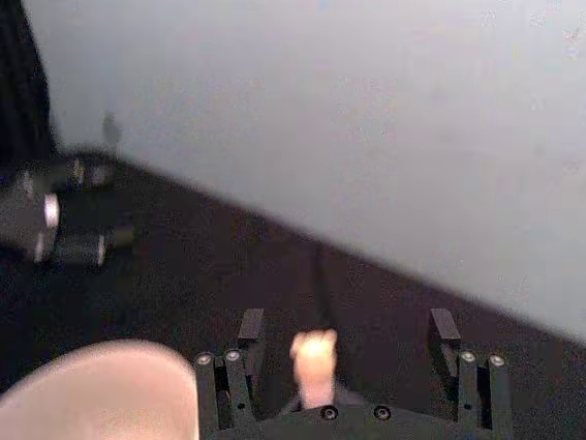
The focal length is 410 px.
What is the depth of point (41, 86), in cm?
82.6
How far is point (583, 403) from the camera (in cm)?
34.8
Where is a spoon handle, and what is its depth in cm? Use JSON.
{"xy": [314, 364], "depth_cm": 19.2}
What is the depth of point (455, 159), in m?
0.422
